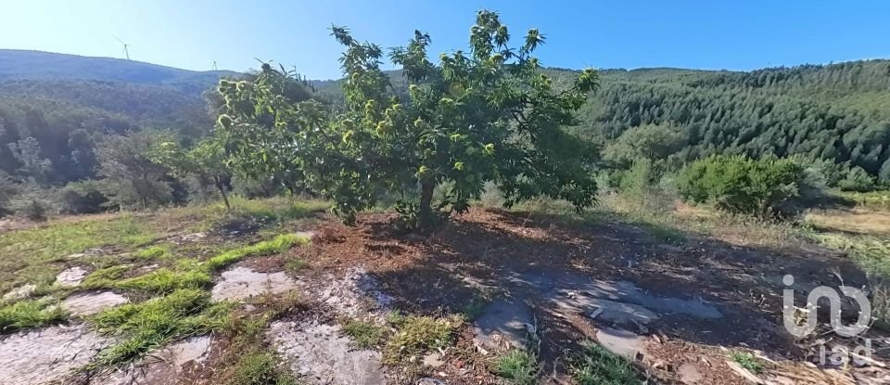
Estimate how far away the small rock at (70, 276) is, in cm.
387.9
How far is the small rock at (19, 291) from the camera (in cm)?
345.3
